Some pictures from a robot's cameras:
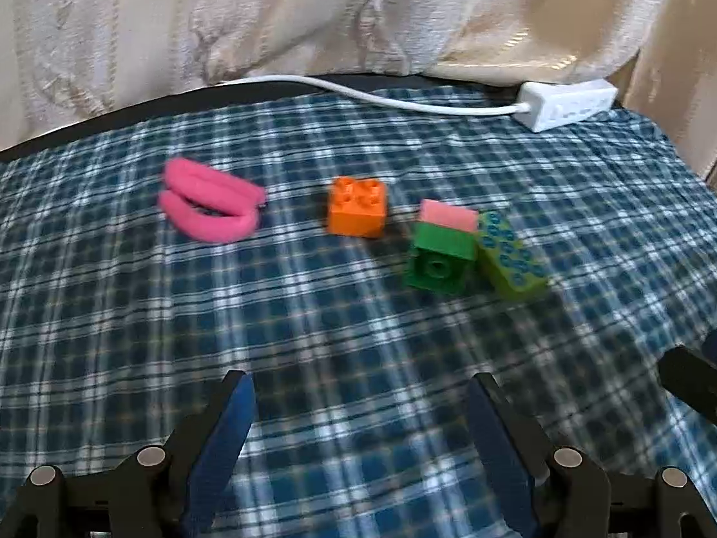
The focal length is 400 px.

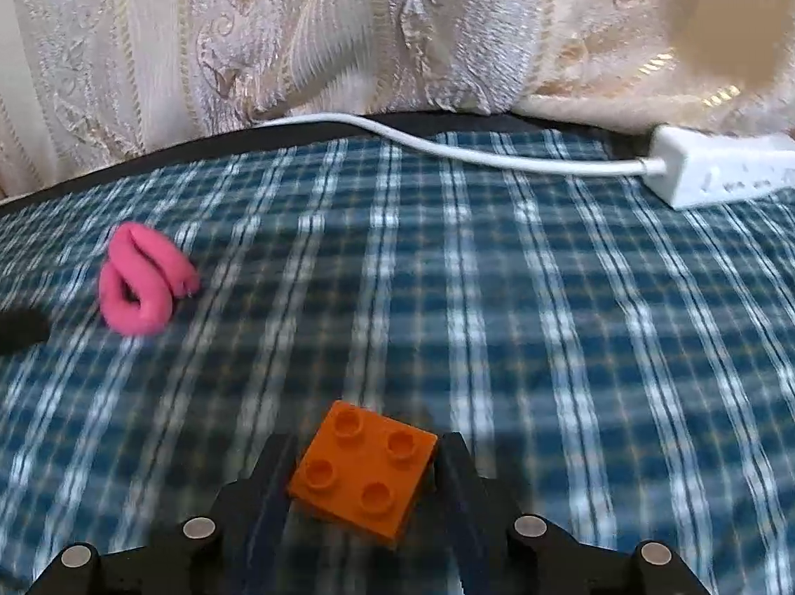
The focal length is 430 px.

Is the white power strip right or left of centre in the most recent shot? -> right
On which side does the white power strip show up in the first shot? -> right
